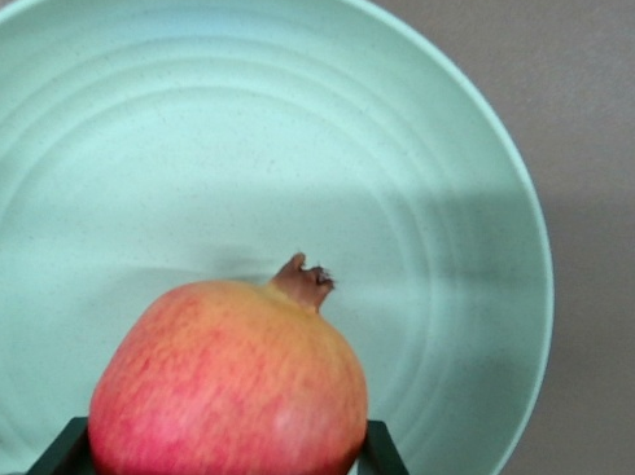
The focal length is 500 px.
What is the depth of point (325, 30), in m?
0.143
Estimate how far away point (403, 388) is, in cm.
18.9
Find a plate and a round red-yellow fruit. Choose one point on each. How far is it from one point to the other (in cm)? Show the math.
Plate: at (160, 123), depth ≈ 16.6 cm
Round red-yellow fruit: at (228, 408), depth ≈ 12.1 cm
Offset across the image ≈ 8.5 cm
Depth offset = 16.6 - 12.1 = 4.5 cm
Straight-line distance = sqrt(offset across the image^2 + depth offset^2) = sqrt(8.5^2 + 4.5^2) = 9.6 cm
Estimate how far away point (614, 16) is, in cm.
16.5
